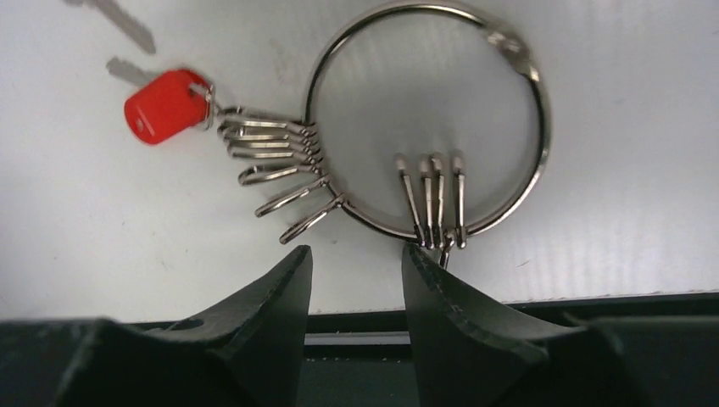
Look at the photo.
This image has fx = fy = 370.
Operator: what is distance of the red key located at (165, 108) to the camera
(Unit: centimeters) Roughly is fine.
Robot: About 15 centimeters.
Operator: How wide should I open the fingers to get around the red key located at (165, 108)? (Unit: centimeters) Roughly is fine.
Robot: About 2 centimeters.
